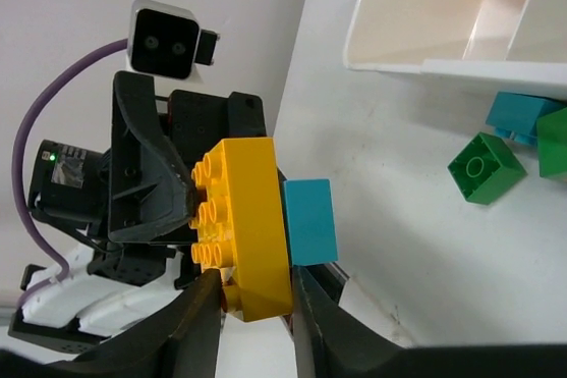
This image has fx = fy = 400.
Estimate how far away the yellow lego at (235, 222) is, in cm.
13.5
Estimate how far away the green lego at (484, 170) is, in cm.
24.4
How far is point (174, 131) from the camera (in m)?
0.257
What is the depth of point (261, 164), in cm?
13.9
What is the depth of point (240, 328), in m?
0.709
